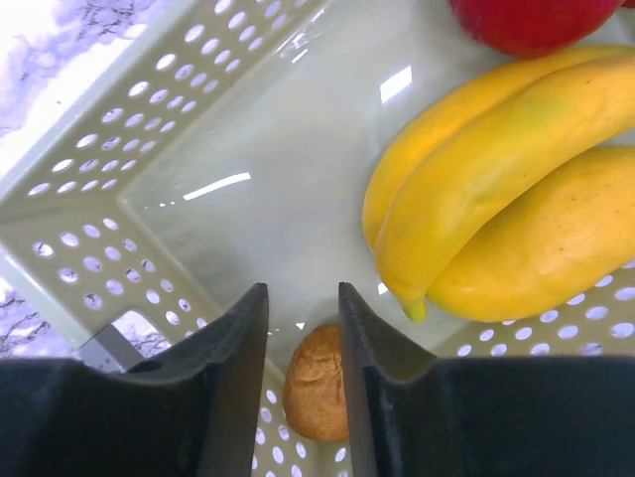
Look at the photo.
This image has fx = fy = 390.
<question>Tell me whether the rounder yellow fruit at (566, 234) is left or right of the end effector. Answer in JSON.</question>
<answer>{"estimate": "right"}</answer>
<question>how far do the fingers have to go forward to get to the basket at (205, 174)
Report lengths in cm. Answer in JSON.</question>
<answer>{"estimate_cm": 9.1}</answer>
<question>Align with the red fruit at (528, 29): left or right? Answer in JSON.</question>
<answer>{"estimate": "right"}</answer>
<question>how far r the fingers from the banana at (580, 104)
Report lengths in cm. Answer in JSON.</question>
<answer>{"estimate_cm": 12.3}</answer>
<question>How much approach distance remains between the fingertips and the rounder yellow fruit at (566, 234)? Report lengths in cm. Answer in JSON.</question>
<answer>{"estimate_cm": 2.8}</answer>
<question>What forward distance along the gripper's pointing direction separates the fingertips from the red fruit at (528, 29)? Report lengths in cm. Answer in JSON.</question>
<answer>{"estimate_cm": 8.0}</answer>
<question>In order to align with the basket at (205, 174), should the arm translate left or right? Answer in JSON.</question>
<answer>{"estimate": "left"}</answer>
